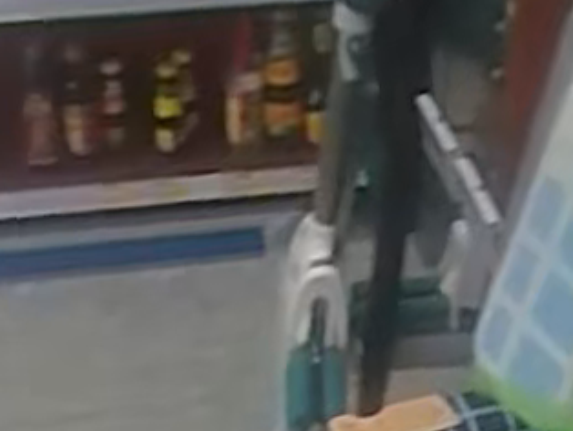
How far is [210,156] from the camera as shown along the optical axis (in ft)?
9.009

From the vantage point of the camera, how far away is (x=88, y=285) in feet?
9.516

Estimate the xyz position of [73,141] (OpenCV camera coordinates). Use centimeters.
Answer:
(-45.0, -15.6, 277.2)

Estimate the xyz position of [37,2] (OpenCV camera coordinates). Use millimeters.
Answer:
(-495, -423, 2604)

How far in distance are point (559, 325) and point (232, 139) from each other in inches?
80.53

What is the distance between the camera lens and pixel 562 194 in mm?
640

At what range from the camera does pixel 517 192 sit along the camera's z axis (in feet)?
2.273

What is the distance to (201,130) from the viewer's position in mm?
2735

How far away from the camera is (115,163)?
2807mm

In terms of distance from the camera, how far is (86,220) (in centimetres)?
285.3

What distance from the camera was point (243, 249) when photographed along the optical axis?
9.258ft

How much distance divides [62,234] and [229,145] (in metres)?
0.438

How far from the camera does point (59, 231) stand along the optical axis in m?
2.852

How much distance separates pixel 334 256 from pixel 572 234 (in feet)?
1.651

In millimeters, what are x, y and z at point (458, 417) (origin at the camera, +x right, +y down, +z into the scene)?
(132, 154, 1007)

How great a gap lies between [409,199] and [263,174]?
1.605 metres
